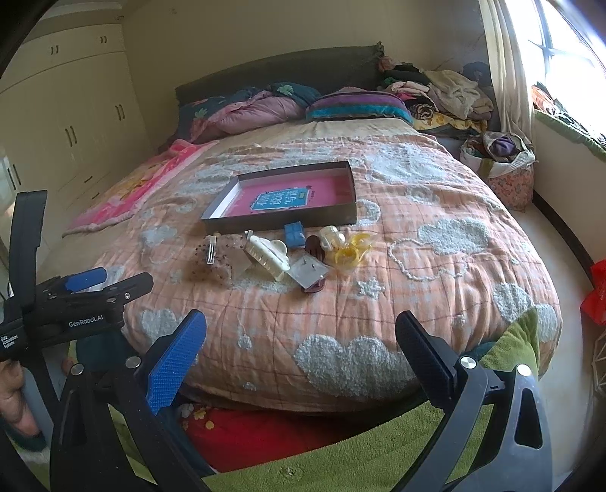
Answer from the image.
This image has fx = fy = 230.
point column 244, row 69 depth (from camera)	5.7 feet
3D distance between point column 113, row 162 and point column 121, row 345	8.7 feet
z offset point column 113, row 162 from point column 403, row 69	1.5 feet
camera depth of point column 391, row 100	3.6 feet
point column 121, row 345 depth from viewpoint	1.0 feet
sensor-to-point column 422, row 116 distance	4.3 feet
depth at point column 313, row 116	4.0 feet
